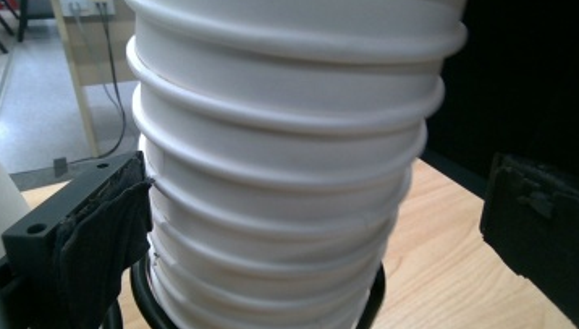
The surface at 109,13 sits 49 inches from the camera.
The surface at 18,185 sits 53 inches from the camera.
The surface at 149,12 sits 2 inches from the camera.
The surface at 317,222 sits 3 inches from the camera.
The surface at 46,81 sits 85 inches from the camera.
Measured in 3D, the distance from the surface at 149,12 to the surface at 109,13 is 57 inches.
